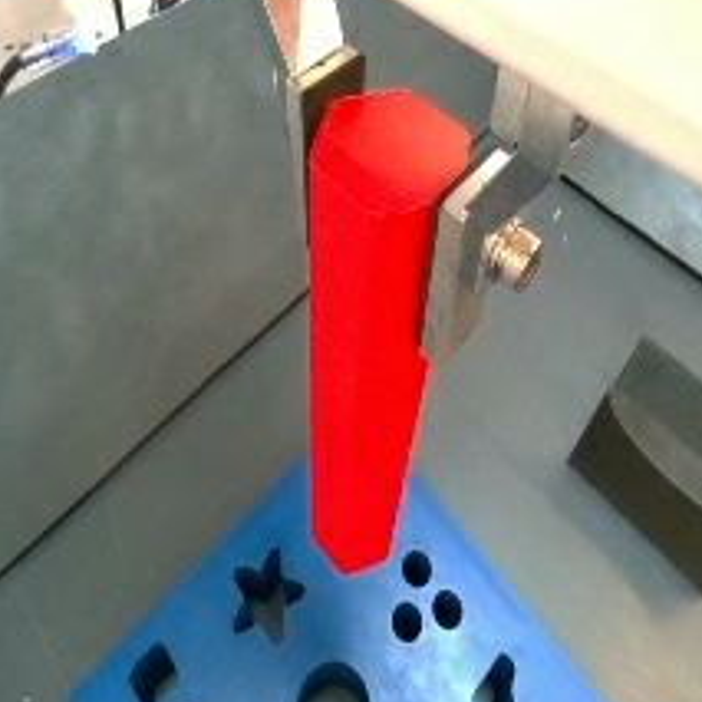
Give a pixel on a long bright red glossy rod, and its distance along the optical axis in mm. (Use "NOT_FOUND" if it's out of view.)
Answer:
column 367, row 314, 136 mm
